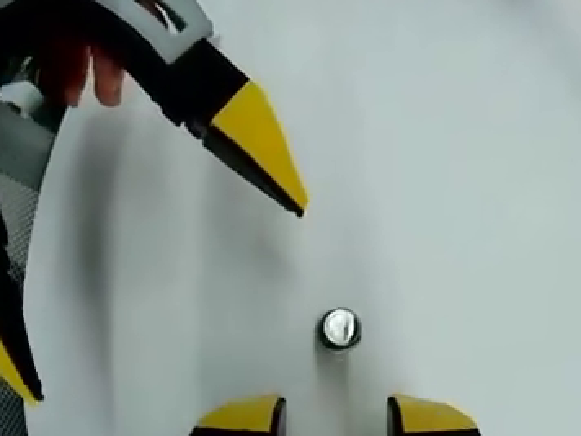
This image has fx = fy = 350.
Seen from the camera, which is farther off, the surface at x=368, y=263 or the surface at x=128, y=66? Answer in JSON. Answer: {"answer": "surface at x=368, y=263"}
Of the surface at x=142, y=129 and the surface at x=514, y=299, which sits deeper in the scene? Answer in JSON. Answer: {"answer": "surface at x=142, y=129"}
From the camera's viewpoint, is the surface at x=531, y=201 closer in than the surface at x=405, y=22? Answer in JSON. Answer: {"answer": true}
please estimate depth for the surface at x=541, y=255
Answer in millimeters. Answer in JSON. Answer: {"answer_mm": 165}
